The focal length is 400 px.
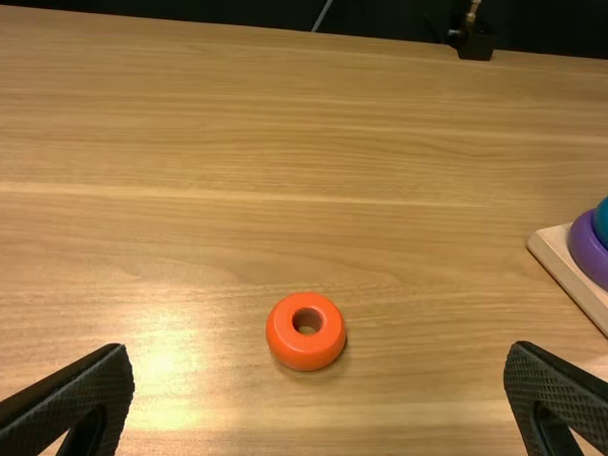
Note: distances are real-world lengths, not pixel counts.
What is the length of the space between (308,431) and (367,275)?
10.5 cm

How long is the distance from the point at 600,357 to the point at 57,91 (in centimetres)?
49.1

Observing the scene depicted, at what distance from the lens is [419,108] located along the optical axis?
1.401 ft

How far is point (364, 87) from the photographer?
450 millimetres

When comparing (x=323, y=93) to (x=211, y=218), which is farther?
(x=323, y=93)

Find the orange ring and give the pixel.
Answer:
(306,361)

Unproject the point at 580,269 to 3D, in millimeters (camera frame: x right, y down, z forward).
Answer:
(182, 27, 253)

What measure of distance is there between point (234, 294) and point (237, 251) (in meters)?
0.034

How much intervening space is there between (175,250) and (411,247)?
0.163 metres

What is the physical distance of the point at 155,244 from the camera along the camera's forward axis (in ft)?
0.866

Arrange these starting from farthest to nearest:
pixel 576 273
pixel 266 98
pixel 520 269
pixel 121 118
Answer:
pixel 266 98 > pixel 121 118 > pixel 520 269 > pixel 576 273

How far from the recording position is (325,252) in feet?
0.891

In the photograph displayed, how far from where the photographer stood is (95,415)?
7.0 cm

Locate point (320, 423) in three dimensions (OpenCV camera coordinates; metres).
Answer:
(0.008, 0.096, 0.193)

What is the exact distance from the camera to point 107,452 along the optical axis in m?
0.073

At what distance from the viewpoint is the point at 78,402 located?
0.067 m

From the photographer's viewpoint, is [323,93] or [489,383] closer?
[489,383]

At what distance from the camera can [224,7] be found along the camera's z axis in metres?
0.556
